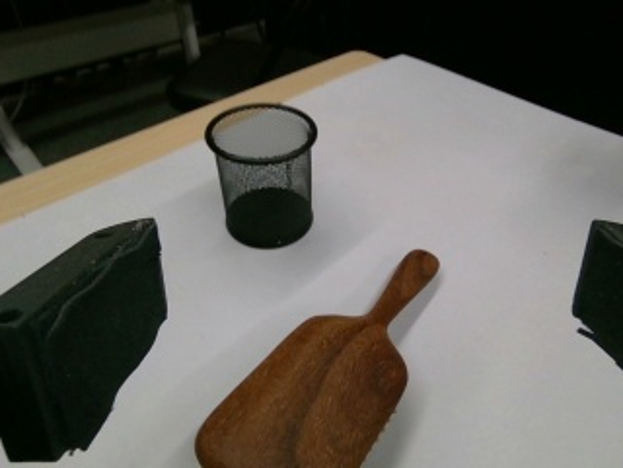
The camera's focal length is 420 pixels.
How far does the camera sit from point x=370, y=203? A rough figure will do. Don't use digits.
Forty-three centimetres.

What's the range from the camera to point x=501, y=131? A rough figure will do. Don't use digits.
Fifty-three centimetres.

the camera and the cup at x=261, y=176 less than 20 centimetres apart?
No.

Which is the closer of the two, point x=205, y=78 or the brush at x=320, y=390?
The brush at x=320, y=390.

Can you measure the cup at x=261, y=176 to point x=205, y=78? A rough figure will do. Don't use digits.
Eighty-seven centimetres.

Estimate the camera's range to point x=2, y=219. A rough figure will do. Don't use digits.
Forty-five centimetres.

Depth reading at point x=592, y=153? A rough figure will do. Don't use digits.
Fifty centimetres.

Give me the range from the camera to point x=571, y=190. A rough figure will do. Don't use digits.
Forty-five centimetres.

